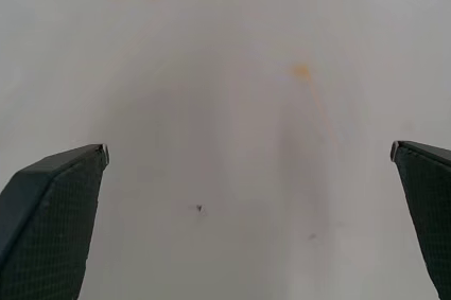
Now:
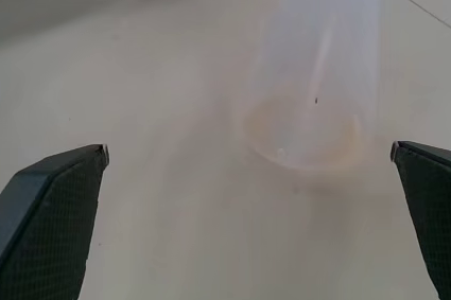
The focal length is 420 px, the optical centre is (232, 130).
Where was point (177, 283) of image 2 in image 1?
[26, 163]
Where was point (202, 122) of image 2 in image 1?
[51, 7]
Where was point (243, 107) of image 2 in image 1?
out of view
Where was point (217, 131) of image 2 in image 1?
[69, 15]
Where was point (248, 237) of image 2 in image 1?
[109, 111]
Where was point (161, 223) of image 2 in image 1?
[4, 107]
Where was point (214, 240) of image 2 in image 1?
[69, 116]
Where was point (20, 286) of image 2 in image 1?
on the gripper
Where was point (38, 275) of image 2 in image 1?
on the gripper
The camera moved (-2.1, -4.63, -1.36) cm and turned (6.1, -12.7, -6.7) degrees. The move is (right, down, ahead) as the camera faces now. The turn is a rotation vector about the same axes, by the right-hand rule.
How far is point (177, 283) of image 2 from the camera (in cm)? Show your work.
Same point in image 1: (26, 163)
Lens distortion: small
With the camera's turn undone = (26, 163) rotated by (-6.1, 12.7, 6.7) degrees = (125, 187)
Shift in y = 187 − 283 = -96 px
Pixels from centre = 187 − 130 = 57 px
Depth = (focal length × move down − pixels from centre × move ahead) ÷ shift = (420 × (-4.63) − 57 × (-1.36)) ÷ (-96) = (-1944.6 − (-77.52)) ÷ (-96) = -1867.08 ÷ (-96) = 19.4 cm
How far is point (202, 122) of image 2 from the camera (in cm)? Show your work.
Same point in image 1: (51, 7)
Lens distortion: small
With the camera's turn undone = (51, 7) rotated by (-6.1, 12.7, 6.7) degrees = (168, 47)
Shift in y = 47 − 122 = -75 px
Pixels from centre = 47 − 130 = -83 px
Depth = (focal length × move down − pixels from centre × move ahead) ÷ shift = (420 × (-4.63) − (-83) × (-1.36)) ÷ (-75) = (-1944.6 − 112.88) ÷ (-75) = -2057.48 ÷ (-75) = 27.4 cm
